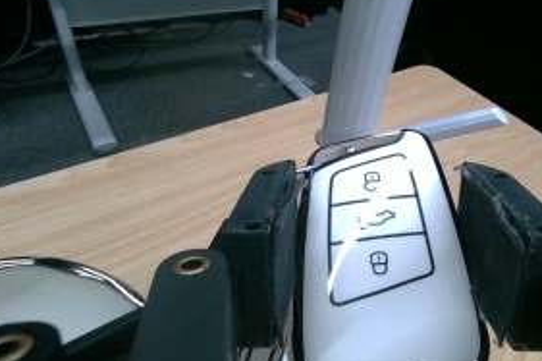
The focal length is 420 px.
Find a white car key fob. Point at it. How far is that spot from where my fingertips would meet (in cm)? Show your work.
Where the fingertips would meet: at (375, 195), depth ≈ 11.2 cm
White car key fob: at (390, 334), depth ≈ 8.1 cm
Ahead = object depth − fingertip depth = 8.1 − 11.2 = -3.1 cm
Right of the fingertips ≈ 0.0 cm
Down from the fingertips ≈ 2.5 cm
Straight-line distance = √(ahead² + right² + down²) = √((-3.1)² + 0.0² + 2.5²) = 4.0 cm
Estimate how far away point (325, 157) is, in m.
0.120
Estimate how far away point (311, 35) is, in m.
2.314
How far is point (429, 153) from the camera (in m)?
0.113
